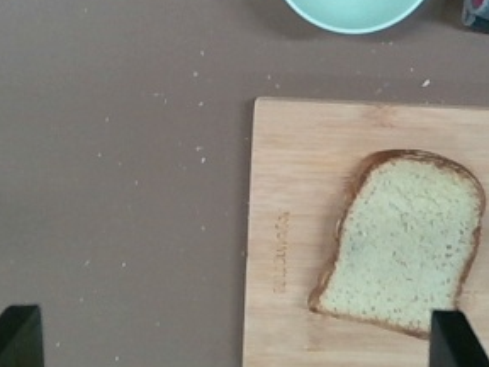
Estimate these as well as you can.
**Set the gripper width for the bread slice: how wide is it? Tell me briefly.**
The real-world width of the bread slice is close to 107 mm.

